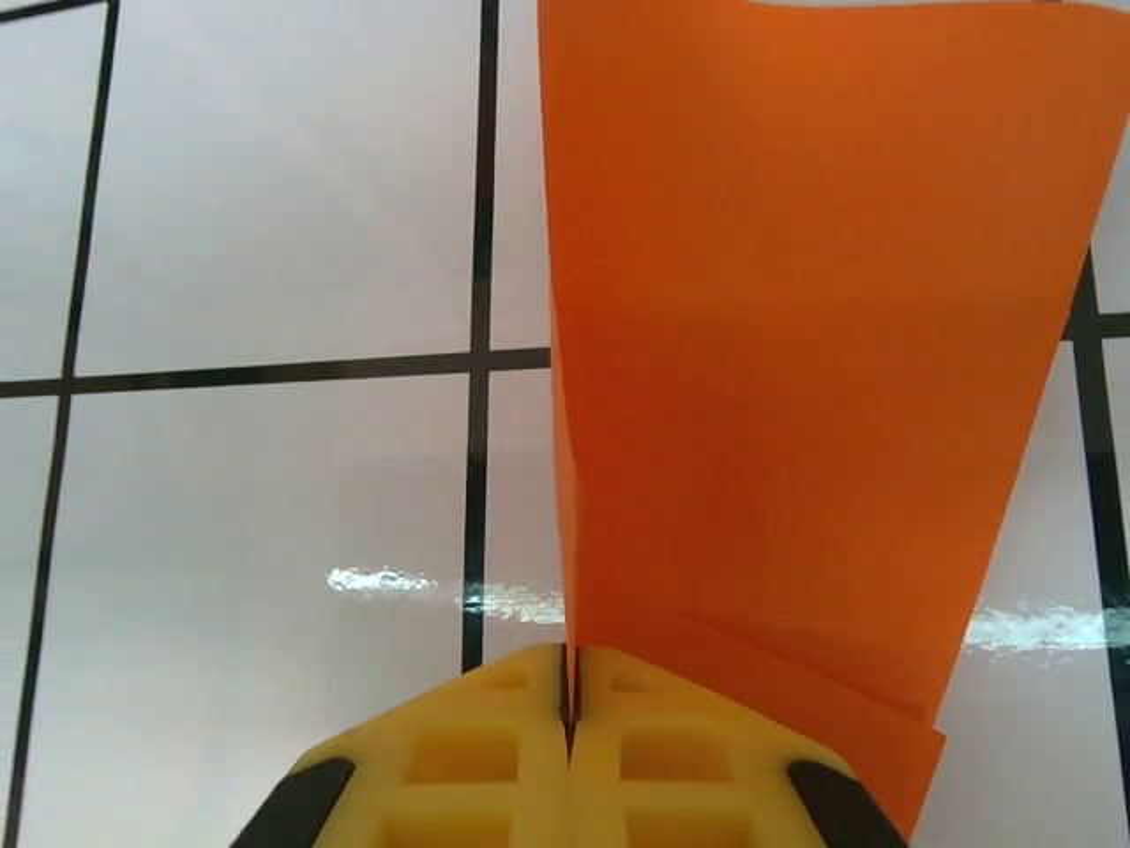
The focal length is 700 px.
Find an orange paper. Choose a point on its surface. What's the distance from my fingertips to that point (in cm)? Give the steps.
Where the fingertips would meet: at (572, 682), depth ≈ 9.4 cm
Orange paper: at (821, 212), depth ≈ 11.4 cm
Forward = object depth - fingertip depth = 11.4 - 9.4 = 2.0 cm
Right of the fingertips ≈ 4.1 cm
Down from the fingertips ≈ -6.9 cm
Distance = √(forward² + right² + down²) = √(2.0² + 4.1² + (-6.9)²) = 8.3 cm
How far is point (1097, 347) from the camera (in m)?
0.106
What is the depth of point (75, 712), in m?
0.143
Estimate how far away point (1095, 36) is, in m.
0.108
